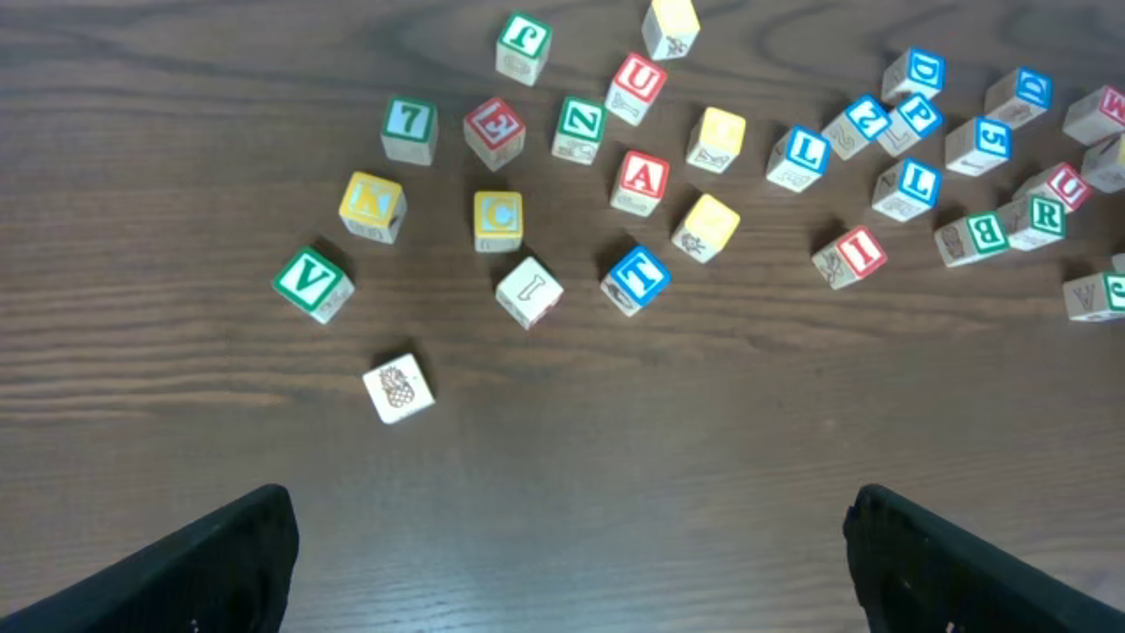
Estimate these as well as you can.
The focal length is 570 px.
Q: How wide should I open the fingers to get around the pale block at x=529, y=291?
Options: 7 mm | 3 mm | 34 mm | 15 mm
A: 34 mm
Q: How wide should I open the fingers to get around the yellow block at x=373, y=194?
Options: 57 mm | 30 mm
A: 30 mm
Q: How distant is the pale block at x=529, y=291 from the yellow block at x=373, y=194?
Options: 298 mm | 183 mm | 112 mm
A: 112 mm
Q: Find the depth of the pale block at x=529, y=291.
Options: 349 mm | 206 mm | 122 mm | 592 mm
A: 349 mm
